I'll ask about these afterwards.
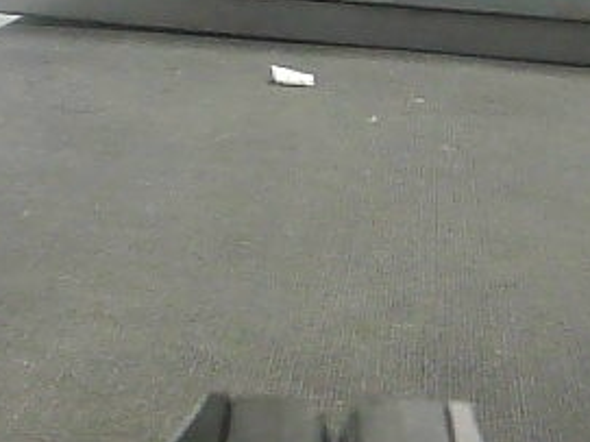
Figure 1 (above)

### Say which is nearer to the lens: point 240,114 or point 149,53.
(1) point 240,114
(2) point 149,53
1

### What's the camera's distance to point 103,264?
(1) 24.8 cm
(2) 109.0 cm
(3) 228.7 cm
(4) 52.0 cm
4

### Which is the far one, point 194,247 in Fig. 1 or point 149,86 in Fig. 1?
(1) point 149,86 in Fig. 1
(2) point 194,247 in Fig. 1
1

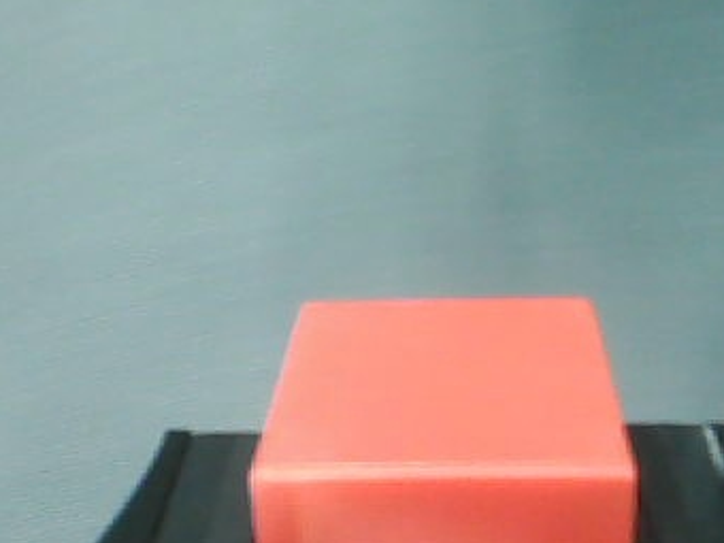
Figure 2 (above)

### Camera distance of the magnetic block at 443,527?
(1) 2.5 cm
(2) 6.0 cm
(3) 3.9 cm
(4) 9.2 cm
4

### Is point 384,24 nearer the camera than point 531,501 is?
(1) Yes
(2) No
2

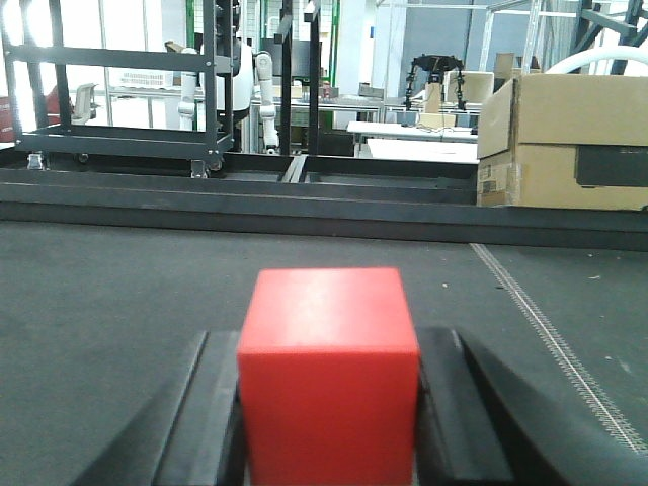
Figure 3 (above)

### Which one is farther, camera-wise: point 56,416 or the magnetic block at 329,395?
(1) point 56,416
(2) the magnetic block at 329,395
1

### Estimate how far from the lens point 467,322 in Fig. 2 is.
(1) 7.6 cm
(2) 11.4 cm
2

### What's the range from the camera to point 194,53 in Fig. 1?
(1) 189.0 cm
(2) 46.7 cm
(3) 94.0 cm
3

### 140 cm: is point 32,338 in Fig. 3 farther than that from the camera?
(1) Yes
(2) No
2

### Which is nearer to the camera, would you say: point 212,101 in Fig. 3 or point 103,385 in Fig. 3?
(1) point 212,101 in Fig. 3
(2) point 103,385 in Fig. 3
2

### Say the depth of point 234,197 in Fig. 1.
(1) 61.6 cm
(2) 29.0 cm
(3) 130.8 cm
1

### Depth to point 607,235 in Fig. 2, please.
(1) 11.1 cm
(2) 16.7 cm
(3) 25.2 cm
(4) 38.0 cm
3

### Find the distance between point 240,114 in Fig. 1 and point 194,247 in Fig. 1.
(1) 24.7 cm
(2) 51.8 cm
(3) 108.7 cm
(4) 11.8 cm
1

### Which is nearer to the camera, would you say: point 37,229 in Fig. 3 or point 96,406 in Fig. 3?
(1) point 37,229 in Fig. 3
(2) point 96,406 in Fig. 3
2

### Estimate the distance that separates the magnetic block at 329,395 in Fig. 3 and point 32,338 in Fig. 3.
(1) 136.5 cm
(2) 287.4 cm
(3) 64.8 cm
3

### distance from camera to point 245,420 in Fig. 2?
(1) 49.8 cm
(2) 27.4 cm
2

